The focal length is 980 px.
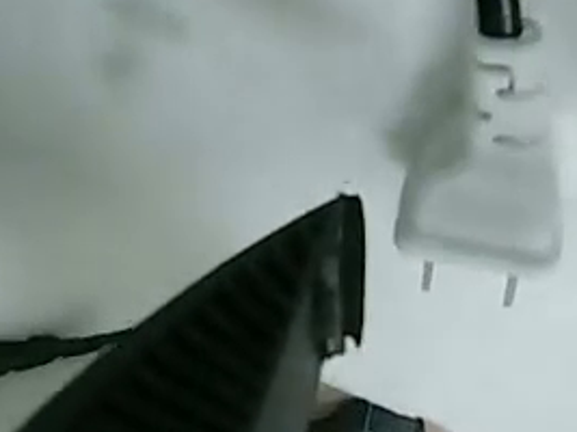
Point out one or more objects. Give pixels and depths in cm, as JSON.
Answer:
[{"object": "two-prong plug", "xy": [478, 180], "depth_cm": 13.0}]

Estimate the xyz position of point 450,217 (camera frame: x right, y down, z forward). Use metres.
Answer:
(0.022, 0.000, 0.131)

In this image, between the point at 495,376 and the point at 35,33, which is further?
the point at 495,376

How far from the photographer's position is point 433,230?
0.131m

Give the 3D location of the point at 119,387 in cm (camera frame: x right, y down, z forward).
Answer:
(-1.6, 1.6, 10.0)

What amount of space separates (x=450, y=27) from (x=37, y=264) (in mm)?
99

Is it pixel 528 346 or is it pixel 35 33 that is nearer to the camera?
pixel 35 33

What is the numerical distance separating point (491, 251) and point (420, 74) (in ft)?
0.085

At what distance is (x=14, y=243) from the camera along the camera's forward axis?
187mm

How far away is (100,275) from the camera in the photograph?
0.189m

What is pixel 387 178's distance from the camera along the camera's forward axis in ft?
0.494

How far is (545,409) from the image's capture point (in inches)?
7.45

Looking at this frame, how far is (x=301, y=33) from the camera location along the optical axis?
5.23 inches

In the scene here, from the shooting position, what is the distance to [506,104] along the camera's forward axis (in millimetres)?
127

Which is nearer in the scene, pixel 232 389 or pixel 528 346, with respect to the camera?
pixel 232 389

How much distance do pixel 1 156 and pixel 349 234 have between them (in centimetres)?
7.0

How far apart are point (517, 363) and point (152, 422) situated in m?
0.100

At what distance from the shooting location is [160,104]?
15.0cm
